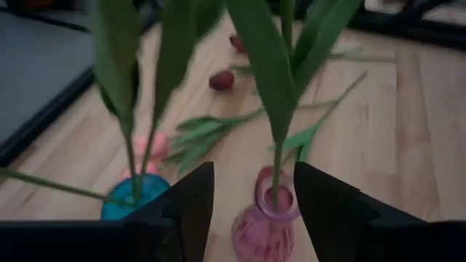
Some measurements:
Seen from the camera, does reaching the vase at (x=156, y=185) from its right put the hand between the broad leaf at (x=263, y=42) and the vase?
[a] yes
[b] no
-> a
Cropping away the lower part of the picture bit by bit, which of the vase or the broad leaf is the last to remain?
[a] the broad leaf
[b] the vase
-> a
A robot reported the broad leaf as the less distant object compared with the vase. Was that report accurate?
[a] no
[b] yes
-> b
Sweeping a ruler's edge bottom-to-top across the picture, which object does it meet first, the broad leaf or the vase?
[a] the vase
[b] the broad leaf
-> a
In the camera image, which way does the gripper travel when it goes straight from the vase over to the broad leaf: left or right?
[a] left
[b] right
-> b
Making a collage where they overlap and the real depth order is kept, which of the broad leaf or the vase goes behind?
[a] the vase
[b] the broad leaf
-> a
